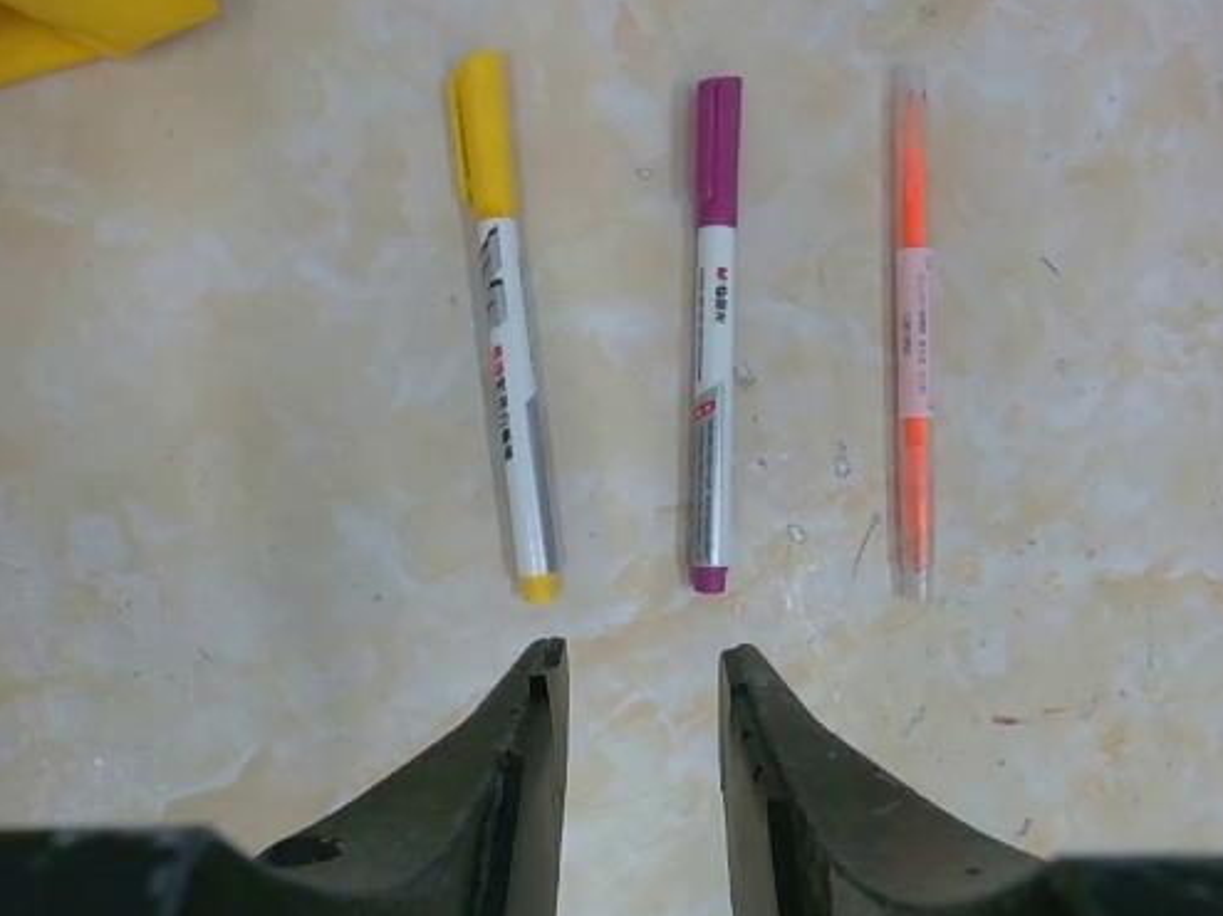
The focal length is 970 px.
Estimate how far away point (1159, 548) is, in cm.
30.9
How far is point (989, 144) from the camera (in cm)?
28.7
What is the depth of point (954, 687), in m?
0.295
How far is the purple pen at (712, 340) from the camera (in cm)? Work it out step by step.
True size ≈ 13.8 cm
Edge pixels: (706, 593), (719, 78)
Size in the image = sqrt((719 - 706)^2 + (593 - 78)^2) = 515 px
Distance from the camera = focal length * true size / size in the image = 970 * 13.8 / 515 = 26.0 cm
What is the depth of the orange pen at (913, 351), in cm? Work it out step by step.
True size ≈ 15.3 cm
Edge pixels: (913, 68), (913, 595)
Size in the image = 595 - 68 = 527 px
Distance from the camera = focal length * true size / size in the image = 970 * 15.3 / 527 = 28.2 cm
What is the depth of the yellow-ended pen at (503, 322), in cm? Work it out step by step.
True size ≈ 14.0 cm
Edge pixels: (473, 56), (535, 599)
Size in the image = sqrt((535 - 473)^2 + (599 - 56)^2) = 547 px
Distance from the camera = focal length * true size / size in the image = 970 * 14.0 / 547 = 24.8 cm
